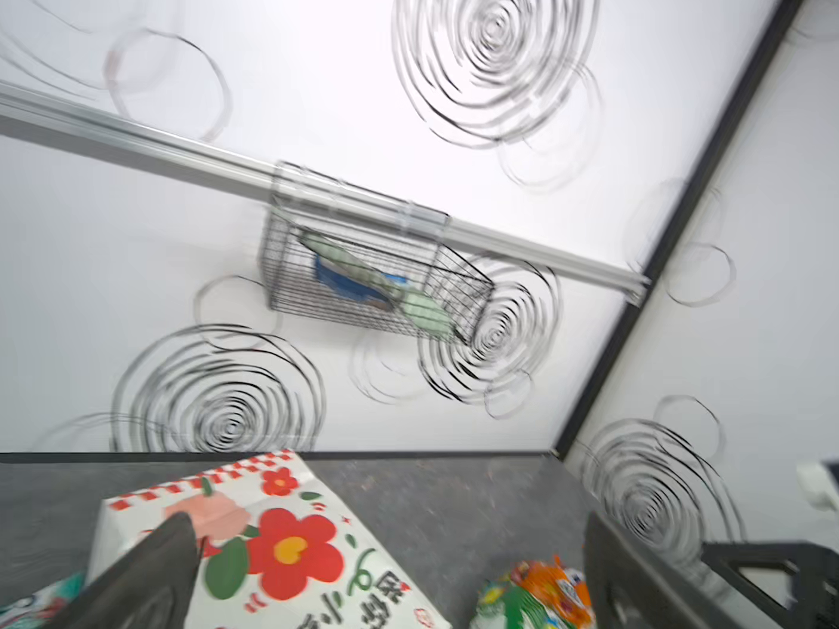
the green packet at pixel (x=3, y=626) distance (gripper tips) - 0.436 m.
